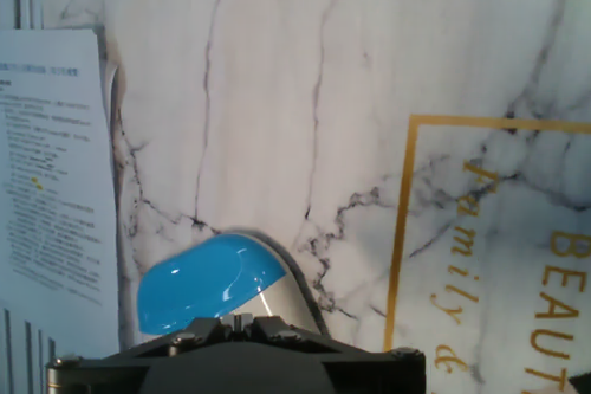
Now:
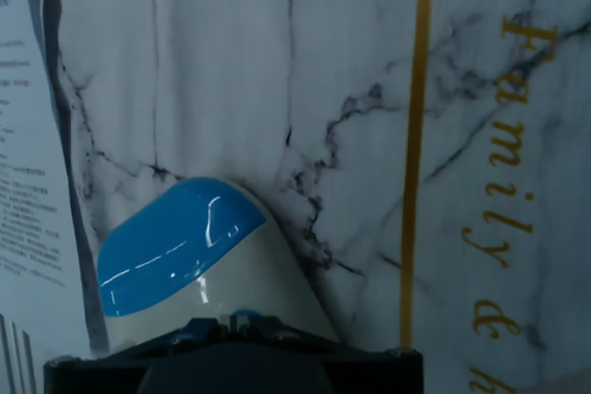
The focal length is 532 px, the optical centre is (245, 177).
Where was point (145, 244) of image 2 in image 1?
[186, 282]
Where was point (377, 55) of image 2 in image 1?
[378, 168]
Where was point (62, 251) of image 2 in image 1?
[101, 275]
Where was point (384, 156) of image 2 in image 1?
[378, 237]
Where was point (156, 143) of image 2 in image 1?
[197, 201]
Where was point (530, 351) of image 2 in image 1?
[471, 382]
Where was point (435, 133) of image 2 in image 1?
[415, 227]
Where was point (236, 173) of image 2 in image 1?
[263, 233]
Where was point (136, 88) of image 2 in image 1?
[185, 158]
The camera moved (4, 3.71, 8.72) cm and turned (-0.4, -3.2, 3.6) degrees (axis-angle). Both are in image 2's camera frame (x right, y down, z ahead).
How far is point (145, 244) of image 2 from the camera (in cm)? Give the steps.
Match in image 1: (186, 282)
Lens distortion: small
Without the rotation = (186, 282) rotated by (0.4, 3.2, -3.6) degrees = (223, 280)
Disparity in x = 223 - 145 = 78 px
Pixels from centre = 223 - 245 = -22 px
Depth = (focal length * move right - pixels from centre * move ahead) / disparity = (532 * 4 - (-22) * 8.72) / 78 = (2128 - (-191.84)) / 78 = 2319.84 / 78 = 29.7 cm
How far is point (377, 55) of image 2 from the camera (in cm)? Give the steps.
Match in image 1: (378, 168)
Lens distortion: small
Without the rotation = (378, 168) rotated by (0.4, 3.2, -3.6) degrees = (409, 155)
Disparity in y = 155 - 55 = 100 px
Pixels from centre = 155 - 177 = -22 px
Depth = (focal length * move down - pixels from centre * move ahead) / disparity = (532 * 3.71 - (-22) * 8.72) / 100 = (1973.72 - (-191.84)) / 100 = 2165.56 / 100 = 21.7 cm
